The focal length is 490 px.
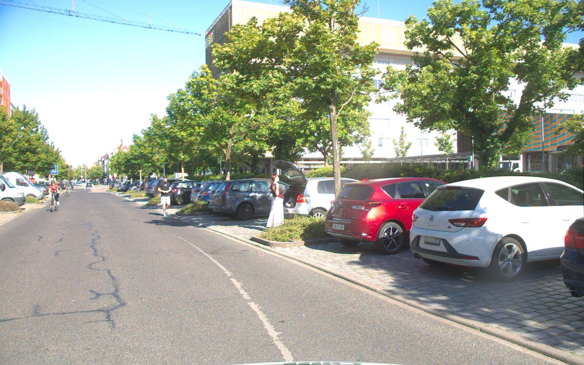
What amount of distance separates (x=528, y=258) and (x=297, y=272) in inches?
145

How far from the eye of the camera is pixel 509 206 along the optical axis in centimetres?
733

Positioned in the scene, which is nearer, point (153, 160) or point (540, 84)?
point (540, 84)

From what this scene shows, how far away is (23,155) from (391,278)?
159ft

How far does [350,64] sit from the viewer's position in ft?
42.0

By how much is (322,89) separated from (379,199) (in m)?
3.52

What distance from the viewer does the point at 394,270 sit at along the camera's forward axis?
8337mm

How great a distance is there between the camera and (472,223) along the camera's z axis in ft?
23.4

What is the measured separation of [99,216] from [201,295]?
18.7 metres

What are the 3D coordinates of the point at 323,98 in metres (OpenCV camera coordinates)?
(0.70, -2.00, 12.72)

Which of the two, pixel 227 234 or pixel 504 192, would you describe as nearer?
pixel 504 192

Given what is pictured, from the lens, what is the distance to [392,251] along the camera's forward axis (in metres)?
9.82

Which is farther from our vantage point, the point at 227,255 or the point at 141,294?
the point at 227,255

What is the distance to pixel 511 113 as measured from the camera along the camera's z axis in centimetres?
2431

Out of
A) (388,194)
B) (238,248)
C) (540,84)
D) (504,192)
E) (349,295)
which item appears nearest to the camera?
(349,295)

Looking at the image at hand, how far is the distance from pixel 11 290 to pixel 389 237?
6.61 meters

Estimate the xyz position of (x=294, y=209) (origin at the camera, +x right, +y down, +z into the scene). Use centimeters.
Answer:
(-7, 84, 1442)

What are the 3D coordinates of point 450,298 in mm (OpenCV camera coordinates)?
(2057, 1524, 6597)

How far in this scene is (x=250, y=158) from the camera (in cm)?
4525

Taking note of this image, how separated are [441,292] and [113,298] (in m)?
4.57

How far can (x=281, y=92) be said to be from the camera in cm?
1230

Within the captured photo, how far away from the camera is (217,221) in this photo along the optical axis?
19.1 m

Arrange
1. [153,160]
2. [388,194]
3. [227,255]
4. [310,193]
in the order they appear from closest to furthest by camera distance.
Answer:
[388,194], [227,255], [310,193], [153,160]
